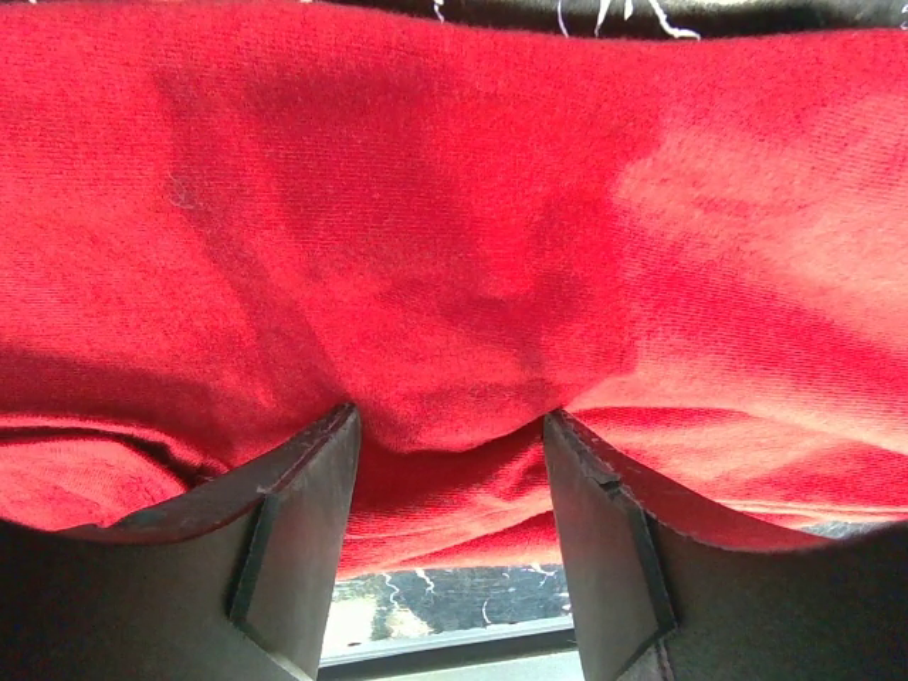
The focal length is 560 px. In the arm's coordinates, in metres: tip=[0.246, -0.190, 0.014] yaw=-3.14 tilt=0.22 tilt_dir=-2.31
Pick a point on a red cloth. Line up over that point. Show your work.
Red cloth: pixel (278, 212)
Going straight down, the gripper lands at: (449, 417)
Offset right in the picture ≈ -0.032 m
Offset up in the picture ≈ 0.066 m
Picture right, in the arm's axes = (cos(yaw), sin(yaw)) = (cos(-3.14), sin(-3.14)) = (-1.000, -0.002)
Picture up, in the arm's axes = (-sin(yaw), cos(yaw)) = (0.002, -1.000)
Move = offset right * picture right + offset up * picture up = -0.032 * (-1.000, -0.002) + 0.066 * (0.002, -1.000) = (0.032, -0.066) m
Goal = tip + move = (0.246, -0.190) + (0.032, -0.066) = (0.278, -0.256) m
Distance to move = sqrt(0.032^2 + (-0.066)^2) = 0.073 m
Already lined up (within 0.02 m)? 0.073 >= 0.02, so no
